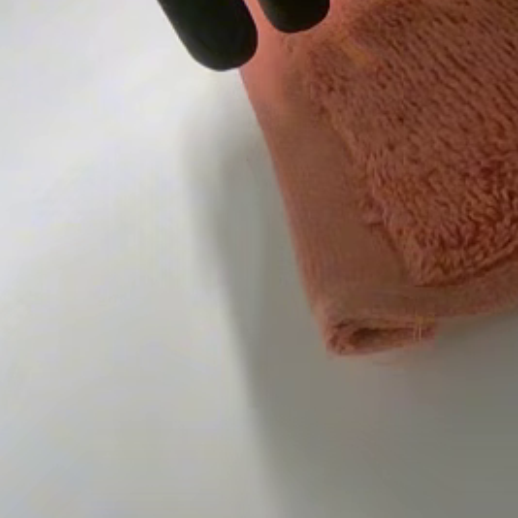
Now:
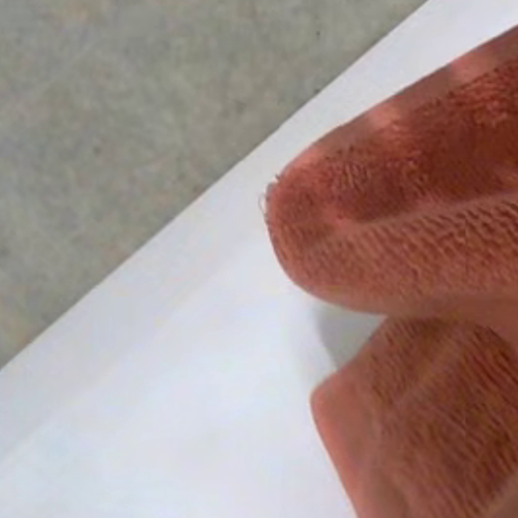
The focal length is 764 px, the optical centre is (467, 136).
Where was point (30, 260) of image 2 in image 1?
out of view
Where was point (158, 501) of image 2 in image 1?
out of view
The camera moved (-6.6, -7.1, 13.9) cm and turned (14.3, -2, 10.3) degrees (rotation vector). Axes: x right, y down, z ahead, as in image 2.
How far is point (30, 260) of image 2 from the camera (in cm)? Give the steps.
Same point in image 1: out of view, so can't triangulate
Estimated depth ≈ 49.4 cm
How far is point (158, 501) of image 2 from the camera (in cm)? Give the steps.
Same point in image 1: out of view, so can't triangulate
Estimated depth ≈ 24.3 cm
